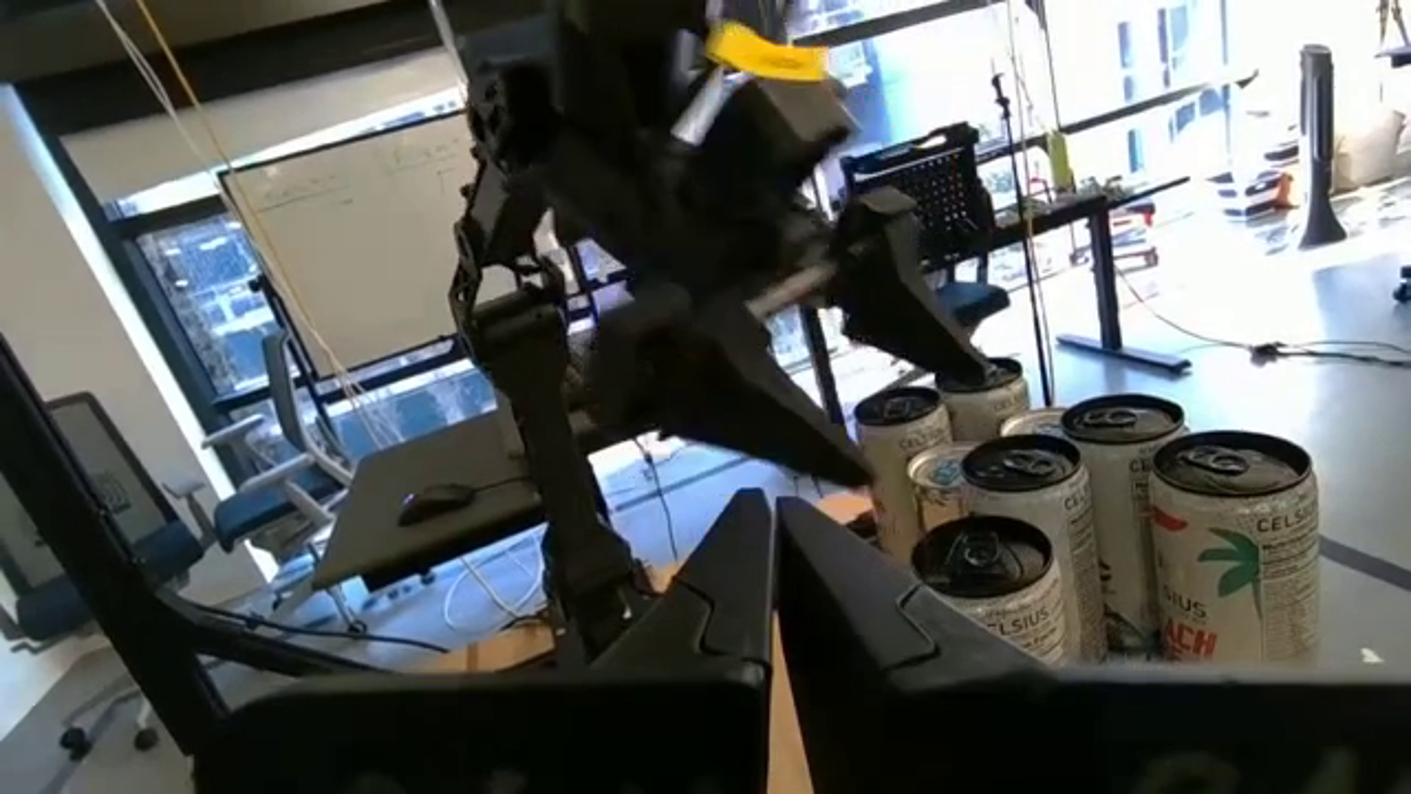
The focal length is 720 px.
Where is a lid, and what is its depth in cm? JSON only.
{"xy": [982, 559], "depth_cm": 28.6}
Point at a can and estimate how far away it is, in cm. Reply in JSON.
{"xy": [1231, 484], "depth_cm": 28.2}
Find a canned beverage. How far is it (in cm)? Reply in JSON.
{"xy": [1118, 426], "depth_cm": 34.3}
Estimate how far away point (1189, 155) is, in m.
3.818
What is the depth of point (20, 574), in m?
2.507
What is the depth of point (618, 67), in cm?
27.4
